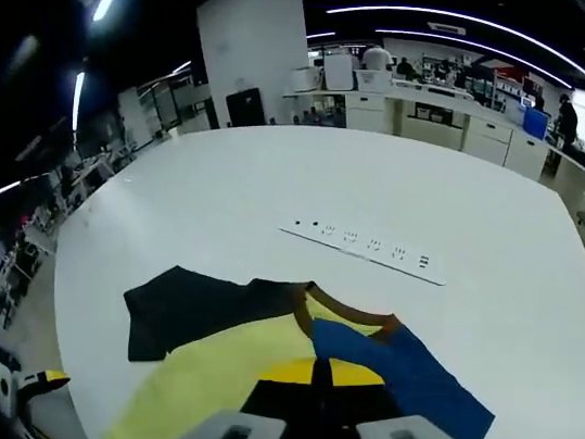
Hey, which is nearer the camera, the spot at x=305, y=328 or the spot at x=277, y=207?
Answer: The spot at x=305, y=328.
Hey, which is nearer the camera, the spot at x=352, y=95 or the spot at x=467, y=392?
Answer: The spot at x=467, y=392.
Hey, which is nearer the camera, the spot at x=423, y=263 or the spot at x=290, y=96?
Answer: The spot at x=423, y=263.
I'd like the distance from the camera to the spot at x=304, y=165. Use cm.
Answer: 62.3 cm.
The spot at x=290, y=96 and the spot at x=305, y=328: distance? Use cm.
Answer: 254.9 cm.
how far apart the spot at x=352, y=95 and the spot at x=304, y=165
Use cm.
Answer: 170.2 cm.
